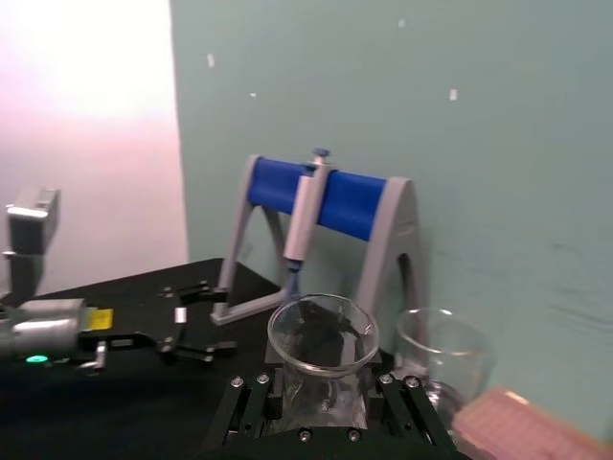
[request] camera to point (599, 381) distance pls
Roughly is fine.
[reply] Around 35 centimeters.
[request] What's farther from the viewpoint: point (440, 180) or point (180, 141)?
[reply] Point (180, 141).
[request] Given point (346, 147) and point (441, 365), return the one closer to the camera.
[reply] Point (441, 365).
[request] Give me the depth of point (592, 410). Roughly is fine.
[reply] Around 36 centimeters.
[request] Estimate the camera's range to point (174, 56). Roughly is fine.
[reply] Around 100 centimeters.
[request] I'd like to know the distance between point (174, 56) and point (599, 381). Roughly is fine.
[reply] Around 108 centimeters.
